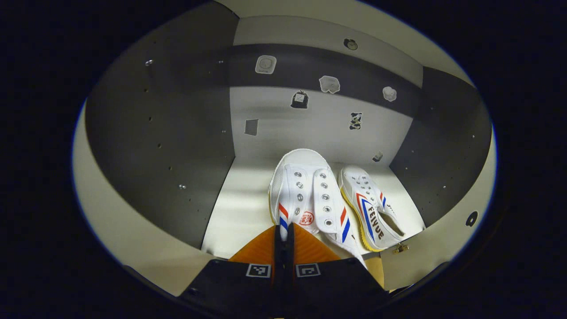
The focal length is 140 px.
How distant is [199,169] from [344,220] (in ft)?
0.702

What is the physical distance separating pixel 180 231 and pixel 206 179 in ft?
0.374

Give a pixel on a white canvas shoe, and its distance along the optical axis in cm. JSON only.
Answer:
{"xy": [305, 194], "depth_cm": 16.1}

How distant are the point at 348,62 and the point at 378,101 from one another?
0.138 meters

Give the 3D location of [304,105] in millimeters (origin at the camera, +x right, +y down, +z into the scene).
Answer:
(48, -142, 297)

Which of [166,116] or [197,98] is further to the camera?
[197,98]

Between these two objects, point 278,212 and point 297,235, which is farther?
point 278,212

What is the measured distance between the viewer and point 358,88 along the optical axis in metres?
0.262

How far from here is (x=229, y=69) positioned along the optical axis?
23.0cm

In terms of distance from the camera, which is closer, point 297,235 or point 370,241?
point 297,235

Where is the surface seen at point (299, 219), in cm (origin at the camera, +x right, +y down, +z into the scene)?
(1.8, 7.1, 13.8)

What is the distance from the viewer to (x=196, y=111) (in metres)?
0.162

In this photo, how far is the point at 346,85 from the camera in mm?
260

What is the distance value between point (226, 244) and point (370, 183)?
1.062 feet

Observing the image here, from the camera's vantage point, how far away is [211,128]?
22.1cm

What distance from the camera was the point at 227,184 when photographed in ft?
0.978

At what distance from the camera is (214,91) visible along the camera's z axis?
0.656 ft

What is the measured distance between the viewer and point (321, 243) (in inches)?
3.62
